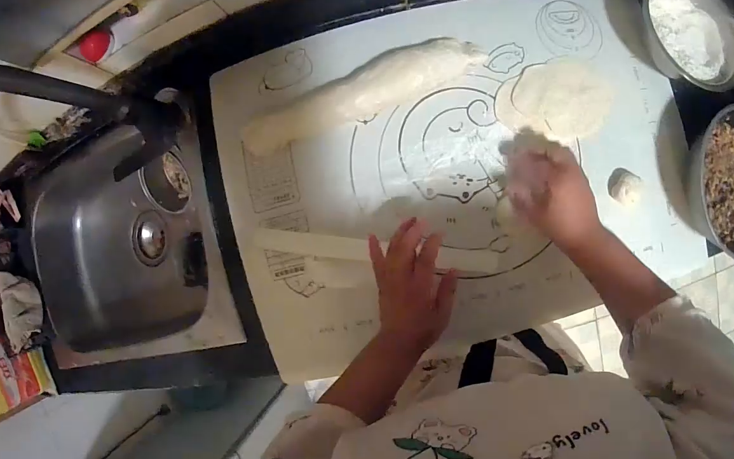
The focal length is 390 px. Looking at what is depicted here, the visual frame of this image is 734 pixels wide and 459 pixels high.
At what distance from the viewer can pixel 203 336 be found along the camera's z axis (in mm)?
511

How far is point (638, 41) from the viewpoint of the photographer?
0.409 meters

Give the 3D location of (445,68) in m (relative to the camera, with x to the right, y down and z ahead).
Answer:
(0.087, -0.191, 0.426)

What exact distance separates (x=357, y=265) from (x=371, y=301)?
0.165 ft

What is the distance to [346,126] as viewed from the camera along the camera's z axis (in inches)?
18.62

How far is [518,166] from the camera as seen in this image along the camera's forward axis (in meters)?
0.426

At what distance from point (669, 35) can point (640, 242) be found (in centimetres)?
30.6

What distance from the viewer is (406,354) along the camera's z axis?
14.91 inches

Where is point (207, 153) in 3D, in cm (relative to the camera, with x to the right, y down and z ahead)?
(-22.5, -10.3, 50.3)

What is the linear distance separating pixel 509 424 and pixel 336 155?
36.1cm

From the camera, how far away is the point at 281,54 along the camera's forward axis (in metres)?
0.493

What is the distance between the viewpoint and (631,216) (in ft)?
1.421

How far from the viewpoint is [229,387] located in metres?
1.092

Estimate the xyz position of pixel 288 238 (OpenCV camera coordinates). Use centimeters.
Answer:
(-10.1, 1.2, 48.8)

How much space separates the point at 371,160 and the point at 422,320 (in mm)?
206

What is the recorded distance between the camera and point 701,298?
1078mm
